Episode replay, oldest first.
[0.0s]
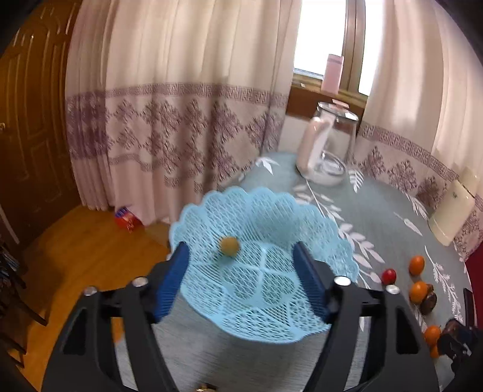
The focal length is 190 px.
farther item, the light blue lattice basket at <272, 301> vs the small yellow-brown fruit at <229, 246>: The small yellow-brown fruit
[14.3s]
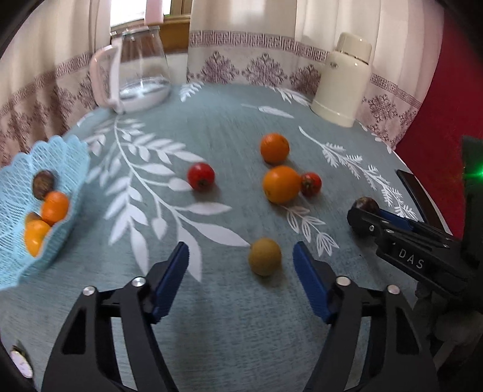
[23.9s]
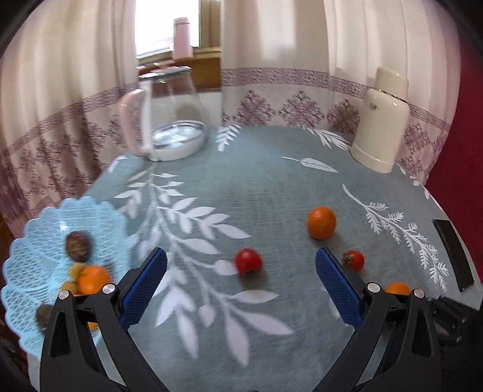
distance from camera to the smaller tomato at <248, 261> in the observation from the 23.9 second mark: 17.0 cm
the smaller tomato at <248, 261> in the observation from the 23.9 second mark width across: 2.7 cm
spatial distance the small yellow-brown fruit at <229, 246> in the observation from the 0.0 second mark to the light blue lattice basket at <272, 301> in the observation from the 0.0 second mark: 8.7 cm
